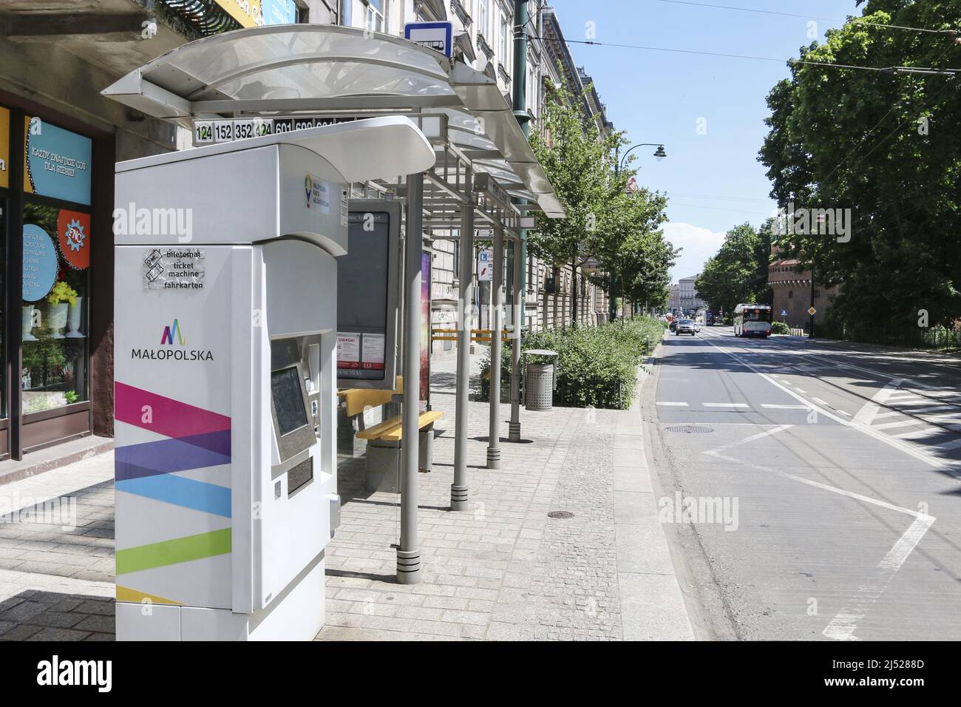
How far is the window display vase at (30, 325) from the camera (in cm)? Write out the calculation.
Edge pixels: (29, 304), (29, 341)
Real size ~ 37.9 cm
Size in pixels = 341 - 304 = 37 px
Focal length ~ 800 px
Distance from the camera = focal length * real size / size in pixels = 800 * 37.9 / 37 = 819.5 cm
